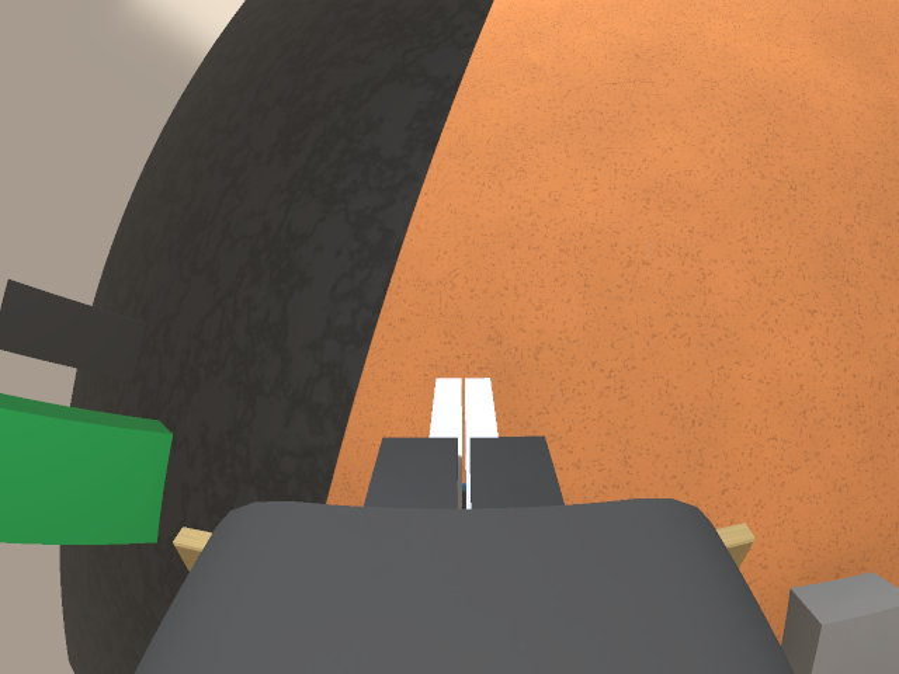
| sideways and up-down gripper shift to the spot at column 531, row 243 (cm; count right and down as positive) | 3, -5 |
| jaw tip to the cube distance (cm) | 15 |
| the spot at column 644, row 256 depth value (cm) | 16 |
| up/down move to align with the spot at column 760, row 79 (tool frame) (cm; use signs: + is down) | -14 |
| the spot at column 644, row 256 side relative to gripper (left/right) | right |
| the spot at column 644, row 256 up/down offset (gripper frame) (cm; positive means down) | -5 |
